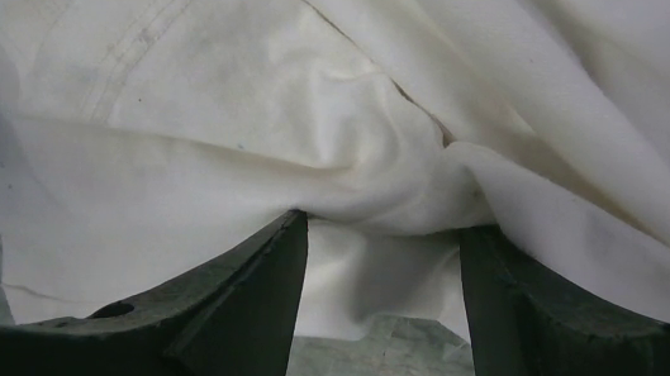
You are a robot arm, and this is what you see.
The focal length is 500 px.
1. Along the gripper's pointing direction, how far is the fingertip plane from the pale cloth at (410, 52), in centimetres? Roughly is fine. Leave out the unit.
2
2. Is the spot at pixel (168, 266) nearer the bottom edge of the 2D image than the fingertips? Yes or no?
Yes
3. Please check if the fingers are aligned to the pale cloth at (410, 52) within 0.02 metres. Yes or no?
No
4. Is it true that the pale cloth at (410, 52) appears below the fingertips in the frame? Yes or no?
No
